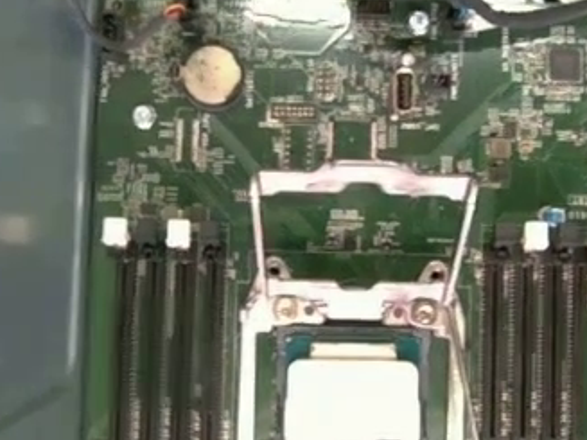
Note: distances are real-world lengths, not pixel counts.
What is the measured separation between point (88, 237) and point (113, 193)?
0.017 metres

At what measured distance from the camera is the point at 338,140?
0.245 meters

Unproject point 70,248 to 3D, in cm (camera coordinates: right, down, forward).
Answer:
(-7.2, 0.9, 23.6)

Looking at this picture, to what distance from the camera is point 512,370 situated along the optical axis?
9.35 inches

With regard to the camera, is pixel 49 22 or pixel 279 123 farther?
pixel 279 123

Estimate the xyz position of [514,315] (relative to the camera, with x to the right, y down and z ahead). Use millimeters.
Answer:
(74, 32, 237)

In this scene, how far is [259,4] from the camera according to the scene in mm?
248

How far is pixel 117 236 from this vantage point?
0.231 meters

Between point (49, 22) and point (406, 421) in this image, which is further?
point (406, 421)

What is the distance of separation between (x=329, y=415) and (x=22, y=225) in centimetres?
11.2

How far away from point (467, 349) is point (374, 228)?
5.1cm

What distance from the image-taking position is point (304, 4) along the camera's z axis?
0.247m

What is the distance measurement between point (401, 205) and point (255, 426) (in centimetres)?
8.9

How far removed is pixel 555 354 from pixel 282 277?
0.310 feet

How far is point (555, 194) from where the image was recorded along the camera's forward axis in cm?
24.1

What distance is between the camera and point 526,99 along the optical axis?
0.796 feet

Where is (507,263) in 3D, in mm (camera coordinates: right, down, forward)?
(71, 14, 235)

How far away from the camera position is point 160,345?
24.4 cm

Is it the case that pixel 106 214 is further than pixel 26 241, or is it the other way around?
pixel 106 214

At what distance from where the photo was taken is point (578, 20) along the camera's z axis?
0.796ft

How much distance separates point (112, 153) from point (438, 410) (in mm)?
141
